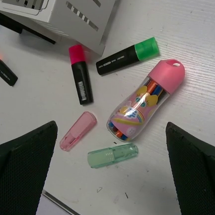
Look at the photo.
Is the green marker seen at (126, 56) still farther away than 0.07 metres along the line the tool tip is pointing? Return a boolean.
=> True
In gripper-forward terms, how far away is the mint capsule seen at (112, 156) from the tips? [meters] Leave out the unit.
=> 0.047
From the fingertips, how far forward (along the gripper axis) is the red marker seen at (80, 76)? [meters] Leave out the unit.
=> 0.165
